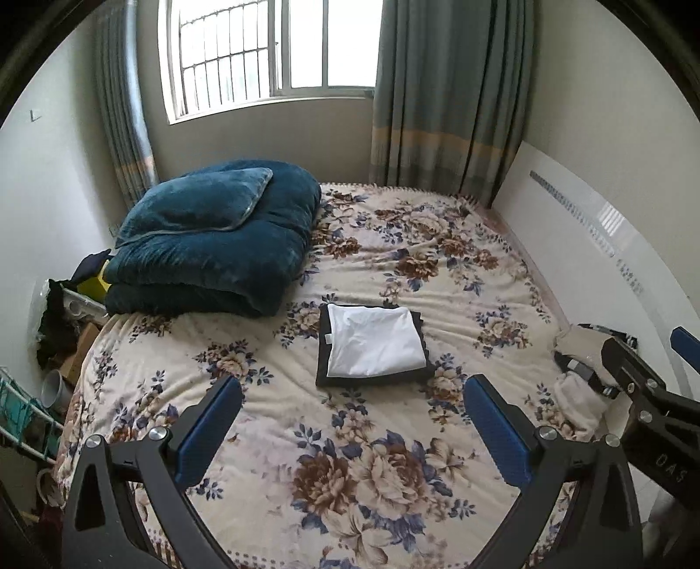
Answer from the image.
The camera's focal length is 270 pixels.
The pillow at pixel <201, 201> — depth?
755 mm
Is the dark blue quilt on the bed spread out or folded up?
Folded up
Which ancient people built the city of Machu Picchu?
The Inca
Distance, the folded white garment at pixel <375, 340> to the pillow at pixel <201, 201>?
719 mm
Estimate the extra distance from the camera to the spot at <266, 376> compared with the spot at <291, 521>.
239 mm
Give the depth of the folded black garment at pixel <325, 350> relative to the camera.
669 mm
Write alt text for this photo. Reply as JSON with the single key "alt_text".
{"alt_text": "A bedroom seen from a robot's camera, with white and black cloth items on a floral bed cover, a blue quilt and a window with curtains behind."}
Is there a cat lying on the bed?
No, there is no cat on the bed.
